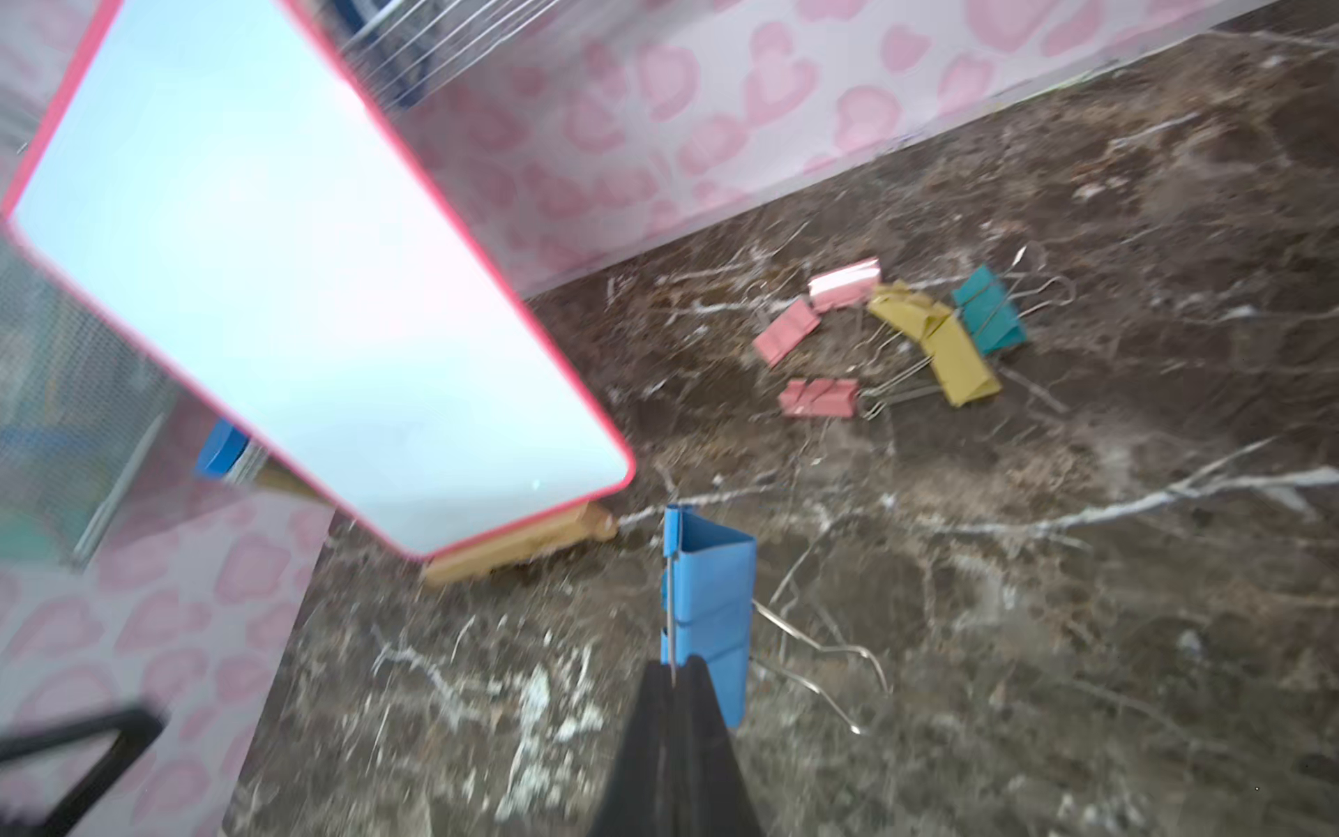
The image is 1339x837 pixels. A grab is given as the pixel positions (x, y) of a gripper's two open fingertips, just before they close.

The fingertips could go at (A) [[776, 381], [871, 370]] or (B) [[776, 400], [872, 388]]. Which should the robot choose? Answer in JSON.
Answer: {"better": "B", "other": "slips"}

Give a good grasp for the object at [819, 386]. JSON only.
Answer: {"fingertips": [[772, 389], [877, 410]]}

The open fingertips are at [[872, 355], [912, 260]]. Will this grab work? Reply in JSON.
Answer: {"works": true}

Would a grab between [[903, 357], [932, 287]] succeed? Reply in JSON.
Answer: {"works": true}

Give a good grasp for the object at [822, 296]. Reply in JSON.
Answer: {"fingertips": [[876, 340], [902, 273]]}

